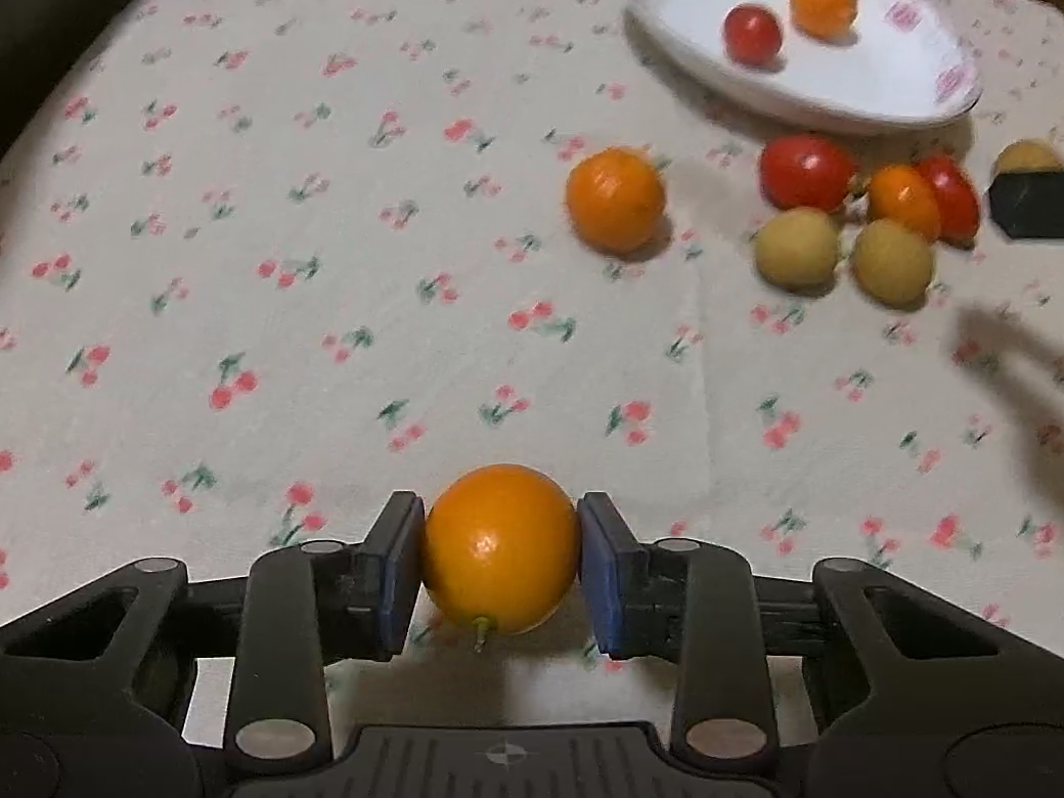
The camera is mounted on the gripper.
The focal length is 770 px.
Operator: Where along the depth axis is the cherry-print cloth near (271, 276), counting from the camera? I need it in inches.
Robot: 9 in, roughly.
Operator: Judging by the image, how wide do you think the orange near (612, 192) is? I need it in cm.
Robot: The orange near (612, 192): about 3 cm.
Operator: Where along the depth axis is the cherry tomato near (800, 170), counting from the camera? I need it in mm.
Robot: The depth is 261 mm.
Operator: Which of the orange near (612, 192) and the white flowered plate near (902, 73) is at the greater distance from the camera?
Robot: I'd go with the white flowered plate.
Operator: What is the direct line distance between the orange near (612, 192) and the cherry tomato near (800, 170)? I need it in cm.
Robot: They're about 8 cm apart.
